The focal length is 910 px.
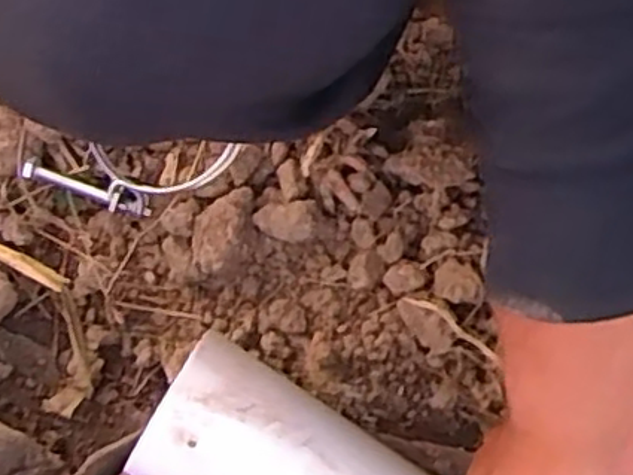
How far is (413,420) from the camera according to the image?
487mm

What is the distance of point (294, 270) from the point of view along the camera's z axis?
0.492m

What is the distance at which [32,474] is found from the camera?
45.0cm

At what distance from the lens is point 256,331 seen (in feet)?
1.606

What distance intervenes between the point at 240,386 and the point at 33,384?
157 mm

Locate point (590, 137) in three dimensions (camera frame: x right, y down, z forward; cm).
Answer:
(8.1, -3.0, 28.1)

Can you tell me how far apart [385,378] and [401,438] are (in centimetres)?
3.1

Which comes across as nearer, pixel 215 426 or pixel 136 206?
pixel 215 426

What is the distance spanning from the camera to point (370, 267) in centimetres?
47.8

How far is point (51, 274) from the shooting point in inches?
18.66

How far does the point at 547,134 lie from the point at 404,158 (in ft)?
0.657

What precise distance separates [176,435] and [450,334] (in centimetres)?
15.6

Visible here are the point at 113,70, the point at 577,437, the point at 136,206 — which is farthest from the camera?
the point at 136,206

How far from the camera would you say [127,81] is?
0.258 meters

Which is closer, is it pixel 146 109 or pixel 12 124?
pixel 146 109

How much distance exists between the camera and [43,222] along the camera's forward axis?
50.1cm

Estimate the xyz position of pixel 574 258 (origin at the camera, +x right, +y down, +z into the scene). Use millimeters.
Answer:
(83, 7, 307)

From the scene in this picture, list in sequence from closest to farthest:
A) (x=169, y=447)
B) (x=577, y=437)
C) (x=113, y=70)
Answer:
1. (x=113, y=70)
2. (x=577, y=437)
3. (x=169, y=447)

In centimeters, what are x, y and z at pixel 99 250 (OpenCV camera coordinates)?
(-12.0, 0.8, 49.7)

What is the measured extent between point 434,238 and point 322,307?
68 millimetres

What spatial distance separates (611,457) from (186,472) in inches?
6.70

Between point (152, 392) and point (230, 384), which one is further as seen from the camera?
point (152, 392)

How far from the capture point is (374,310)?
0.486 m
